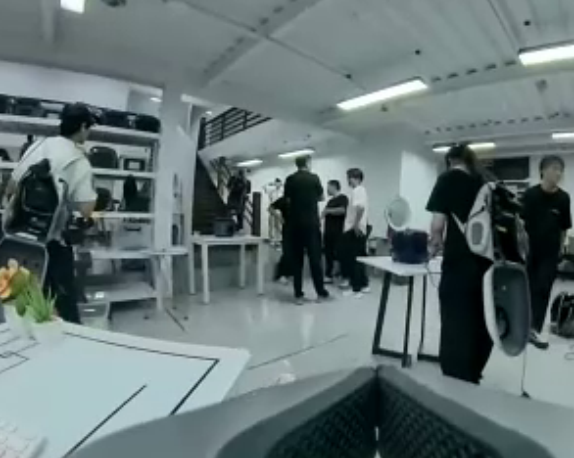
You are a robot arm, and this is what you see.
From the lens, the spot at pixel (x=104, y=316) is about 2.273 metres away.
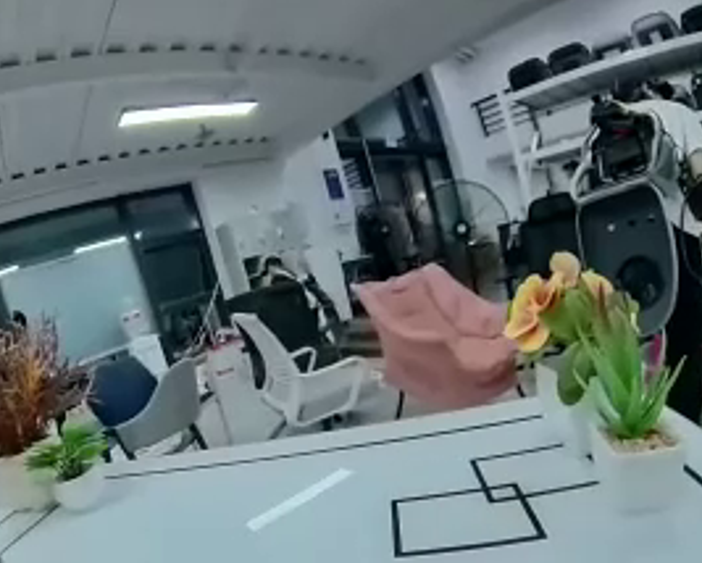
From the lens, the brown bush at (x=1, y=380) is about 0.317 metres away.
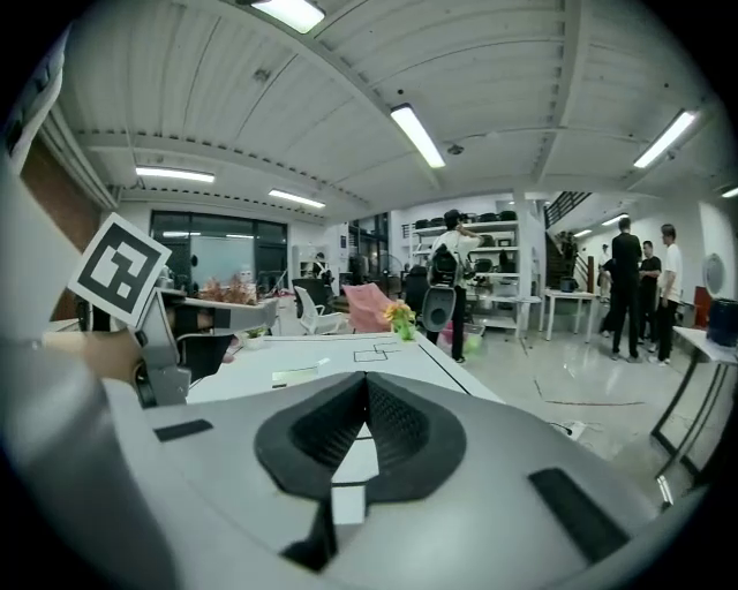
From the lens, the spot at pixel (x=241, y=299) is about 0.512 metres away.
